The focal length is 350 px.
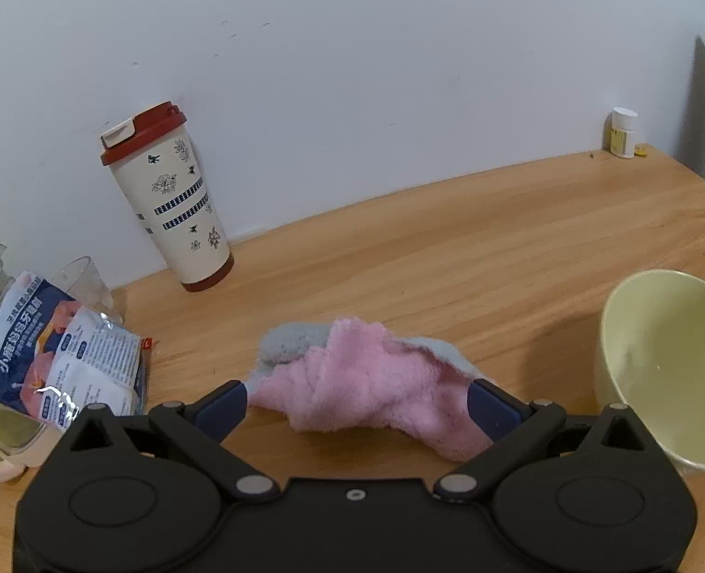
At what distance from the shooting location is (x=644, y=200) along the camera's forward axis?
28.9cm

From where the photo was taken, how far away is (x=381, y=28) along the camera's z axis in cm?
27.7

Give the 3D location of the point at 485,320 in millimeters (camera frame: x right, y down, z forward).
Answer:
(96, 24, 237)

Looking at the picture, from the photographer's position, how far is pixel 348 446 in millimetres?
191

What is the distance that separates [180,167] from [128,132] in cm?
6.1

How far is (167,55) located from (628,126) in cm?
57.4

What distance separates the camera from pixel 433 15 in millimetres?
271

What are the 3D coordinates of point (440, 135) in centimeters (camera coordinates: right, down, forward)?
(10.0, -17.5, 36.4)

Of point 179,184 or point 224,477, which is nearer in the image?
point 224,477

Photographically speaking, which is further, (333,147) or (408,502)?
(333,147)

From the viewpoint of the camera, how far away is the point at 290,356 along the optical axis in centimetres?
19.3

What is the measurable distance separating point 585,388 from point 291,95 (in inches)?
14.10

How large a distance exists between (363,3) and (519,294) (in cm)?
31.0

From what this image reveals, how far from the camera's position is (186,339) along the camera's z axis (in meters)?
0.299

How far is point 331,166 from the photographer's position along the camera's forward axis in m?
0.370

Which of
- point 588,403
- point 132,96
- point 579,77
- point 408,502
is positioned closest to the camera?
point 408,502

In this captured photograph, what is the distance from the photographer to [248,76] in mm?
288

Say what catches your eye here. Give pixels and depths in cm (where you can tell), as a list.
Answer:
- bowl [657, 365]
- foil snack packet [64, 351]
- red lid [151, 132]: 23.3 cm
- clear glass [85, 281]
